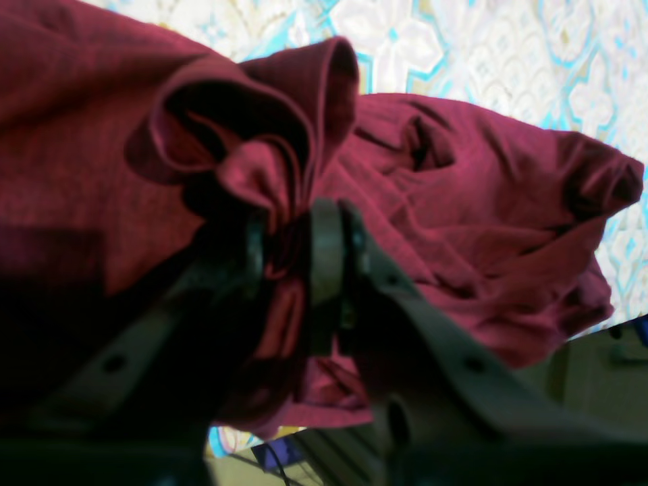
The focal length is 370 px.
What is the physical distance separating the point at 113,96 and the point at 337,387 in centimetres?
15.7

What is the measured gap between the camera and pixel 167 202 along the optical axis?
0.128 m

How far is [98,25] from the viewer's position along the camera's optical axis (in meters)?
0.114

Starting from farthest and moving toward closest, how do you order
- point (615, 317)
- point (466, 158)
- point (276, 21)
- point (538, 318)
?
point (615, 317), point (538, 318), point (466, 158), point (276, 21)

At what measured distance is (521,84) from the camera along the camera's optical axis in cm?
28.2

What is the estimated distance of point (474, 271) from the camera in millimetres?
224

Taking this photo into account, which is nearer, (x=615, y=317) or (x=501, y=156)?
(x=501, y=156)

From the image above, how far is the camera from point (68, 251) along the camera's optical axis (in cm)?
11.7

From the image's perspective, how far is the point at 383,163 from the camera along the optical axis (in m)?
0.190

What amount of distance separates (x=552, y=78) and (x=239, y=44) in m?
0.268

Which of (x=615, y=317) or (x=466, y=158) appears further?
(x=615, y=317)

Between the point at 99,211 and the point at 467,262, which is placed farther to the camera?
the point at 467,262

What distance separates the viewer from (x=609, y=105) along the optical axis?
14.48 inches

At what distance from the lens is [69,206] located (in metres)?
0.116

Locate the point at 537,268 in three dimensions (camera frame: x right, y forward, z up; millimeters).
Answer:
(141, 250, -17)

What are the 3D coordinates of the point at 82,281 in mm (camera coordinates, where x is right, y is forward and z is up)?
(-82, 120, -13)

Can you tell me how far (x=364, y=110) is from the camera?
185 millimetres

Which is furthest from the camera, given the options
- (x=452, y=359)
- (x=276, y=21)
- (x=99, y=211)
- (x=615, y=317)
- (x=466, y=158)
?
(x=615, y=317)

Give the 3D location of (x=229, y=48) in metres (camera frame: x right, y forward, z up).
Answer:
(-0.042, 0.159, 0.085)

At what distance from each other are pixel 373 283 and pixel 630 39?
464mm

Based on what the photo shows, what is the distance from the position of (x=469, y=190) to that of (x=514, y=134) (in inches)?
2.26

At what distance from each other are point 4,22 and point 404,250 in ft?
0.576

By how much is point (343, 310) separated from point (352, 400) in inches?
4.33
